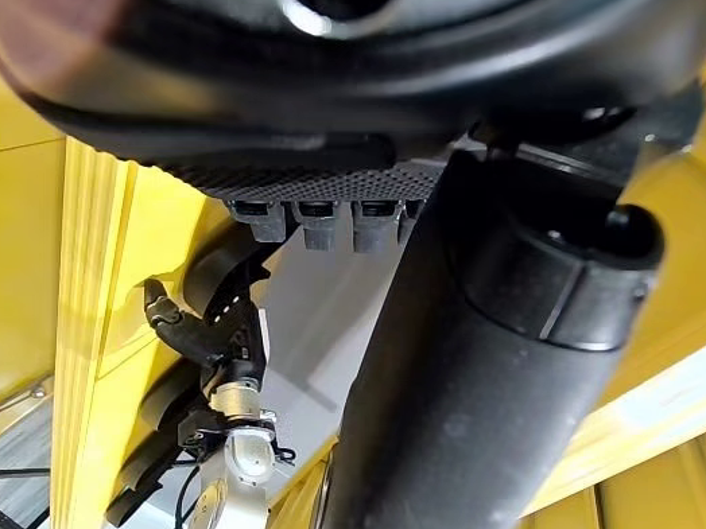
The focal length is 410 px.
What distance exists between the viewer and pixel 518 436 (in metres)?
0.074

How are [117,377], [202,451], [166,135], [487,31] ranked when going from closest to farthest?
[487,31]
[166,135]
[202,451]
[117,377]

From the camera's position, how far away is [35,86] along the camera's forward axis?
6.3 centimetres

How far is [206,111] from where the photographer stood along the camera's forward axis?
6.4 centimetres

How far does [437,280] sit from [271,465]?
36.7 cm

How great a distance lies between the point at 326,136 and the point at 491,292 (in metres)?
0.036

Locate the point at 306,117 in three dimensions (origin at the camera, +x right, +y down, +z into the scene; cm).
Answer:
(-0.7, -2.2, 6.3)

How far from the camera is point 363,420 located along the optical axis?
0.287 ft

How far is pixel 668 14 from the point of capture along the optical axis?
0.046 m

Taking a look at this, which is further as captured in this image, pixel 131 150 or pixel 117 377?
pixel 117 377

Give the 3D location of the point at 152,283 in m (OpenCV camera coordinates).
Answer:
(-0.211, 0.020, 0.434)

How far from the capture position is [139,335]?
1.623ft

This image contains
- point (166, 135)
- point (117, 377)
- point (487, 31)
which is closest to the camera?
point (487, 31)

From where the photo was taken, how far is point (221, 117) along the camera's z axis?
0.215ft

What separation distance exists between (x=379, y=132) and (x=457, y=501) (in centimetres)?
7.0

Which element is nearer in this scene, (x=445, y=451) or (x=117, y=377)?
(x=445, y=451)

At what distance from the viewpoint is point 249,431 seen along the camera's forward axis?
1.238 feet

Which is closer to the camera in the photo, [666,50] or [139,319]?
[666,50]

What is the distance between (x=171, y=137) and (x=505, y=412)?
7.5cm

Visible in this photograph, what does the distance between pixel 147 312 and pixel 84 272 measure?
7.7 centimetres

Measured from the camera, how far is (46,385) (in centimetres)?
101.7

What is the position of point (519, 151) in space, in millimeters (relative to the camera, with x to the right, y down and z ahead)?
(25, -17, 62)

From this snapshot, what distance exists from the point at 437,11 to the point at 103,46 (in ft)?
0.142
